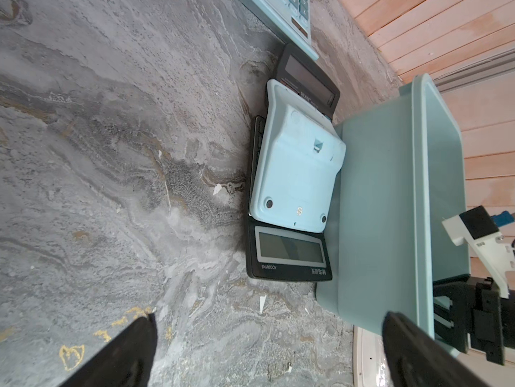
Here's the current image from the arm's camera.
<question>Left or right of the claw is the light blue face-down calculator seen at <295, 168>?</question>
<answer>Right</answer>
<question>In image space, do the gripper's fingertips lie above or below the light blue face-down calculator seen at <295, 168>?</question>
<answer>Below</answer>
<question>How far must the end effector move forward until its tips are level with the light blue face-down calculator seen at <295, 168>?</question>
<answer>168 mm</answer>
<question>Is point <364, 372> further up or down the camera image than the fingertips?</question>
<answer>Down</answer>
